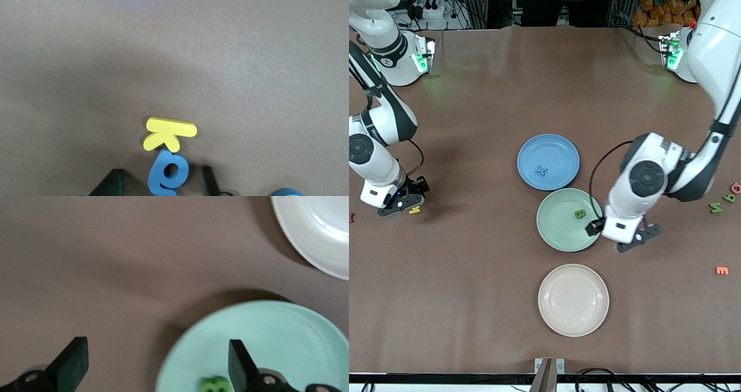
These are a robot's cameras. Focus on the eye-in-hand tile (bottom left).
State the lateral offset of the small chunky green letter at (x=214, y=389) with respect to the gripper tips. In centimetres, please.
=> right by 5.1
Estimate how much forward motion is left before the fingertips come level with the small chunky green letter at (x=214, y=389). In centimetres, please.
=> 7.3
